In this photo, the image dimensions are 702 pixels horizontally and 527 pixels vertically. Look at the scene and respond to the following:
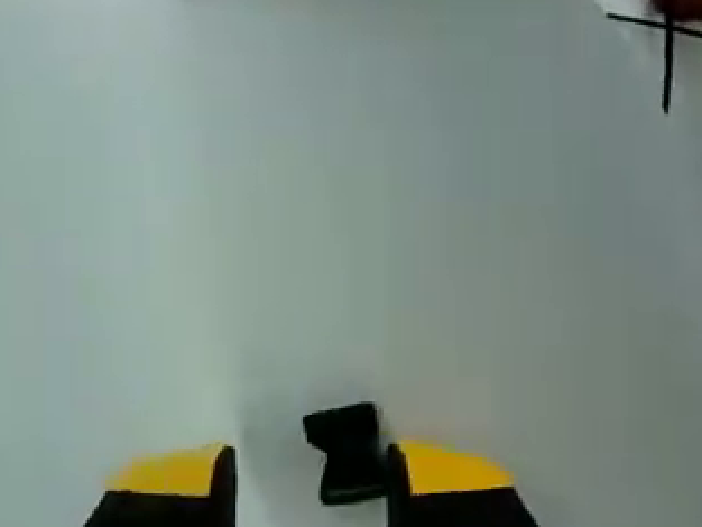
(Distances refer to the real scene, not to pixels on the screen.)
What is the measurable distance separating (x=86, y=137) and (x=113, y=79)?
2.5cm

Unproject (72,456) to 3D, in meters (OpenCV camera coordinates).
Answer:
(-0.093, 0.069, 0.133)

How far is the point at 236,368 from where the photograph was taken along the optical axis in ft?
0.442

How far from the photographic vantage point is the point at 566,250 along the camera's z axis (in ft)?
0.437

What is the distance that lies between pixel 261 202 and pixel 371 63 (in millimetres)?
58

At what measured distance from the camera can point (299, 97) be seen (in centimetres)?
14.5

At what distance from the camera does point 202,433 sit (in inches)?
5.21

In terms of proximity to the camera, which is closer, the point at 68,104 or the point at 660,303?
the point at 660,303

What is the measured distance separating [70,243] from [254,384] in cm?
8.1

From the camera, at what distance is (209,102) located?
0.484 ft

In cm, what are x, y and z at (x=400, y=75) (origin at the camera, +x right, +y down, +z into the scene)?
(1.7, -6.0, 14.4)

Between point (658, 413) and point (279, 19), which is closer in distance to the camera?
point (658, 413)

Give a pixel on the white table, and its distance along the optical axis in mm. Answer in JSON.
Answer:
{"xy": [232, 180], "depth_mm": 143}

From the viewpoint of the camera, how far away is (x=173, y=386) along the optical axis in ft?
0.442

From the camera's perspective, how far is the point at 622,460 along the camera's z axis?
123mm

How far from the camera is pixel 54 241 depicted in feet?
0.473

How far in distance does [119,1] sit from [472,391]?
0.647 feet

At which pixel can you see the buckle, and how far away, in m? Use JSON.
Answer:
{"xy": [344, 454], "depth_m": 0.123}
